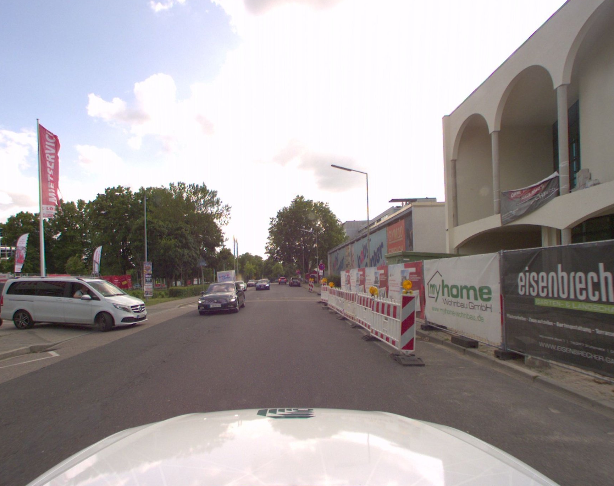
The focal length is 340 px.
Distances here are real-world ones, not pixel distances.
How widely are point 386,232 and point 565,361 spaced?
3244cm

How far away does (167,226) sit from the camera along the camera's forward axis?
5163 cm

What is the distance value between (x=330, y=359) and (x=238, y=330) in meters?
4.38

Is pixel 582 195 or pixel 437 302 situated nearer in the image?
pixel 437 302

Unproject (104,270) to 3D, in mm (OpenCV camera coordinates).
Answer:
(-45878, 6046, 73769)

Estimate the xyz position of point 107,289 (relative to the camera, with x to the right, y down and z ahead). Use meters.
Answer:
(-7.81, 1.78, 12.67)

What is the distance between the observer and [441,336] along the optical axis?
915 cm

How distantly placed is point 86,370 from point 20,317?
8.67 metres

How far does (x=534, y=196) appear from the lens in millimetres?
16531

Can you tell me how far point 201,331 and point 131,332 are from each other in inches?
105

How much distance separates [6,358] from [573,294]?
11417 millimetres

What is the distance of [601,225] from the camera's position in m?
17.6

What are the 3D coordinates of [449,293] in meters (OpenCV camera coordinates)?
(3.41, 1.24, 8.63)

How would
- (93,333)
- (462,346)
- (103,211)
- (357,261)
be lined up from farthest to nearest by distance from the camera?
(103,211), (357,261), (93,333), (462,346)

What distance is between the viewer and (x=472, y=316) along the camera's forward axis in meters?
7.65

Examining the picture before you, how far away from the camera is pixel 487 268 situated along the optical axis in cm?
714

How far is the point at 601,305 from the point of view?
4.76m

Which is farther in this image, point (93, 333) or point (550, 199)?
point (550, 199)

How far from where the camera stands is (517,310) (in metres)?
6.26

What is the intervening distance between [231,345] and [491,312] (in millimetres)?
5538

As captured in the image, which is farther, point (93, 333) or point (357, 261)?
point (357, 261)

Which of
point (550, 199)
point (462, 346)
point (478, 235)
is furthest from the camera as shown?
point (478, 235)

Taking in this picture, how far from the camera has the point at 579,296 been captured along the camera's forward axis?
16.7 ft
